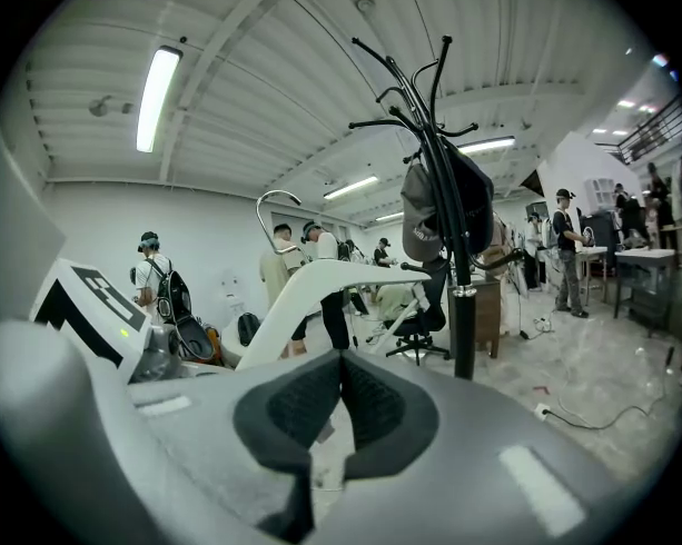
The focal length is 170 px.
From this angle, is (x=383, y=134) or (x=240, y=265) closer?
(x=383, y=134)

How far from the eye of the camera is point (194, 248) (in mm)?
2155

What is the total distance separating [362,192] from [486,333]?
12.569ft

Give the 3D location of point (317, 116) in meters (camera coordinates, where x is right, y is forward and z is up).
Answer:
(-0.296, 1.626, 1.955)

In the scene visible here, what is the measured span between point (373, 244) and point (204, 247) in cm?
421.1

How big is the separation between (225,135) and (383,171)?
9.710ft

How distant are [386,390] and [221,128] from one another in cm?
270.3

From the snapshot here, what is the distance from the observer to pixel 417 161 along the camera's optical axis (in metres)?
0.39

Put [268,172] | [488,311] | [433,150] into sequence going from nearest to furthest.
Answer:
[433,150]
[488,311]
[268,172]

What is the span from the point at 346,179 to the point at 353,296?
9.178ft

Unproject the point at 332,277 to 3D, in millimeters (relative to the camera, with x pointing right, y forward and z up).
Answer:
(-10, 181, -5)

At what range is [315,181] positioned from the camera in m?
3.22

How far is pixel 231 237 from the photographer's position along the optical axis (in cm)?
269.4

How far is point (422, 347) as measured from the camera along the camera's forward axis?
1.61 metres

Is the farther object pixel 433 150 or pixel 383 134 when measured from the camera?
pixel 383 134

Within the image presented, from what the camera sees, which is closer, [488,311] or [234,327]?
[488,311]

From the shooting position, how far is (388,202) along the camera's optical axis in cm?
461.2

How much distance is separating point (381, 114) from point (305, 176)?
1.78 metres

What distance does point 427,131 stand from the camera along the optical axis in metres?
0.30

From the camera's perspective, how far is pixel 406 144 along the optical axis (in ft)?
7.53

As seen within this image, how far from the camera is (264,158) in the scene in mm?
2226

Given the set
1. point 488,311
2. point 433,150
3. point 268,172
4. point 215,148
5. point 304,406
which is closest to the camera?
point 304,406

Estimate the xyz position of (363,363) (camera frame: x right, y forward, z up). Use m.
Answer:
(0.012, 0.088, -0.051)
